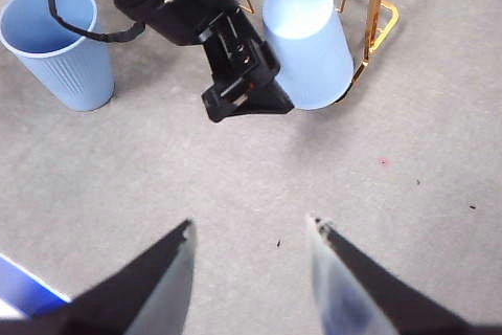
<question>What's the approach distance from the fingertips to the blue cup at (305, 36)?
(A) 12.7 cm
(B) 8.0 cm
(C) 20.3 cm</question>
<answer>(C)</answer>
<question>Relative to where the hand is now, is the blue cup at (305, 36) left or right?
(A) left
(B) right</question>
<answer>(B)</answer>
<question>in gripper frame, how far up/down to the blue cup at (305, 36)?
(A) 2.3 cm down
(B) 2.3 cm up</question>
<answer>(B)</answer>
